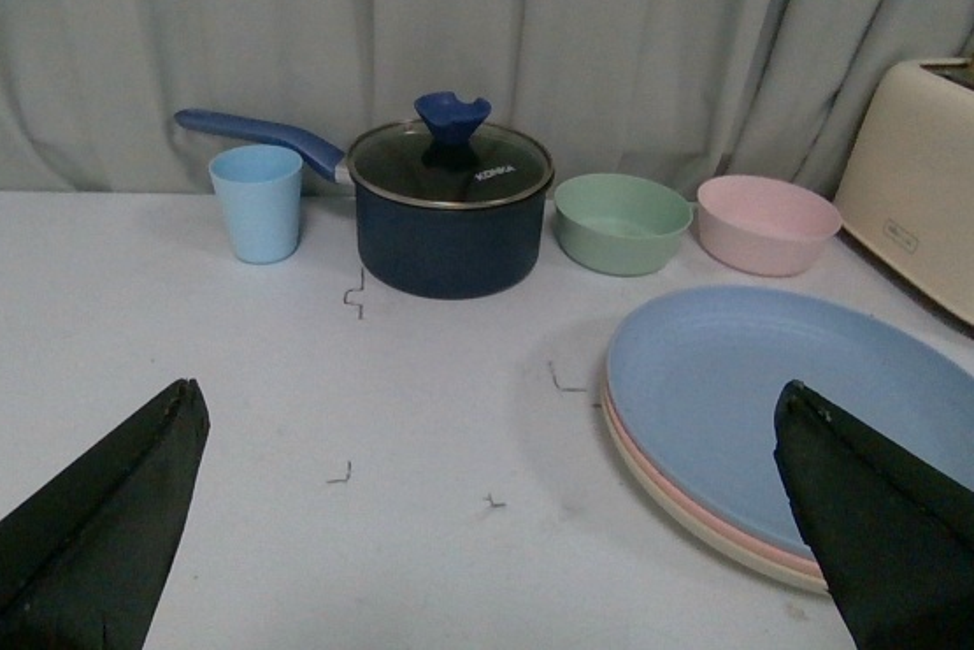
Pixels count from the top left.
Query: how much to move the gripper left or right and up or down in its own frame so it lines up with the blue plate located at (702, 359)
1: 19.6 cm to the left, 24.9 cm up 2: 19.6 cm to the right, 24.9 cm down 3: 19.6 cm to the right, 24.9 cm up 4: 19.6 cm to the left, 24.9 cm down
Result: 2
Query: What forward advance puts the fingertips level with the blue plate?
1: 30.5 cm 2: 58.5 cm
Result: 1
